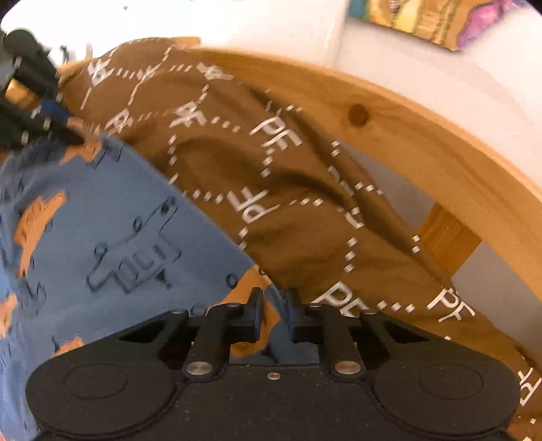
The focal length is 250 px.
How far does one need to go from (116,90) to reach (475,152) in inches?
12.67

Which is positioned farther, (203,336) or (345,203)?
(345,203)

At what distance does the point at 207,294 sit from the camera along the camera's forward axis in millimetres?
143

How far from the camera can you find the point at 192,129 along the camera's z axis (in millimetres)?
177

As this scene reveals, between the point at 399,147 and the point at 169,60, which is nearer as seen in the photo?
the point at 399,147

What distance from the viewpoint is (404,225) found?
169 millimetres

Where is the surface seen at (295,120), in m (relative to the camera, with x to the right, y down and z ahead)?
(0.017, -0.097, 0.199)

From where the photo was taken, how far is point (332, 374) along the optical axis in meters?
0.053

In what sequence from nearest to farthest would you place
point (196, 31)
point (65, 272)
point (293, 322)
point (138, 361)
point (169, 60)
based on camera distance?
point (138, 361), point (293, 322), point (65, 272), point (169, 60), point (196, 31)

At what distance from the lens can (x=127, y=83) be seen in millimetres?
197

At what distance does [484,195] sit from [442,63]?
127 millimetres

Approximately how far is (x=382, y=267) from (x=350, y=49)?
224 mm

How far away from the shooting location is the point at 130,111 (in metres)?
0.188

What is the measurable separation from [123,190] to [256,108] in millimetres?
127

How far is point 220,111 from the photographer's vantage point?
0.611 ft

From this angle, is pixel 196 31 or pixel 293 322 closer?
pixel 293 322

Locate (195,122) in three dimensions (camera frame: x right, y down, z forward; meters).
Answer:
(-0.064, -0.089, 0.180)

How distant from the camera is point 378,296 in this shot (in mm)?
147

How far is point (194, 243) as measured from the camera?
15.9 cm

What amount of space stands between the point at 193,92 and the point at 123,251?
148 mm

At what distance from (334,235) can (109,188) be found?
17.8 cm

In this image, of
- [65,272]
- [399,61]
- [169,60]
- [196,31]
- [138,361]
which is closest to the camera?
[138,361]

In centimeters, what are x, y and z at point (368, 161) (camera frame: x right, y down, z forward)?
(7.3, -5.8, 18.5)
